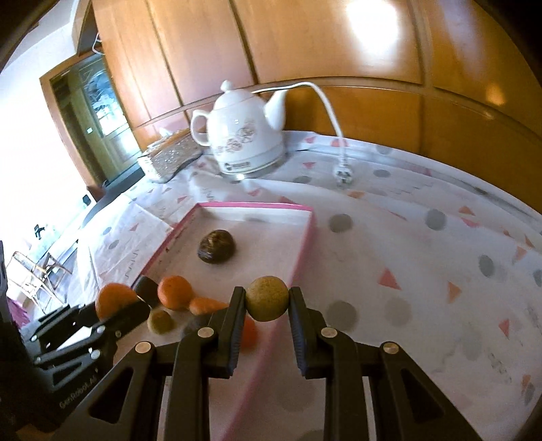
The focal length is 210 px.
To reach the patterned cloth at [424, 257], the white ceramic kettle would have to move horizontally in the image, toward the right.
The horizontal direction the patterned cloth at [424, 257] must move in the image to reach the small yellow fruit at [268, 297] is left.
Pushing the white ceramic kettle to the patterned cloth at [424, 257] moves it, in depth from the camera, closer
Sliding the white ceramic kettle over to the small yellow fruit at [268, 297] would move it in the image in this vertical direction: down.
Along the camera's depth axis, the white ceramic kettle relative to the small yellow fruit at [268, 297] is farther.
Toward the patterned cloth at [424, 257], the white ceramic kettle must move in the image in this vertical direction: down.
